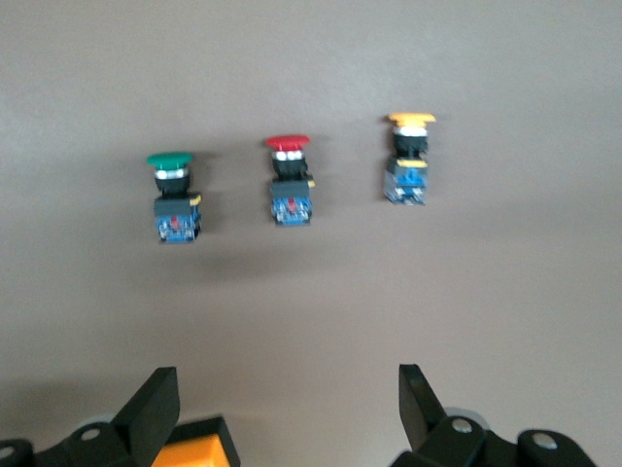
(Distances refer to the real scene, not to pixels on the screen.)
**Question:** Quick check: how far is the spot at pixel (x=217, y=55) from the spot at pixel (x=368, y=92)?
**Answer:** Just about 136 millimetres.

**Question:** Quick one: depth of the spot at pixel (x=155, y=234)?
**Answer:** I'd estimate 365 millimetres.

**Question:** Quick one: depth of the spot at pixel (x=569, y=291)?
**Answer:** Roughly 403 millimetres.

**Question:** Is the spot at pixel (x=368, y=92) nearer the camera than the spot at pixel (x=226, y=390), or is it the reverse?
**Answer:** Should be the spot at pixel (x=368, y=92).

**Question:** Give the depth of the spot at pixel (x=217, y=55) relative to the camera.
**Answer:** Its depth is about 322 millimetres.

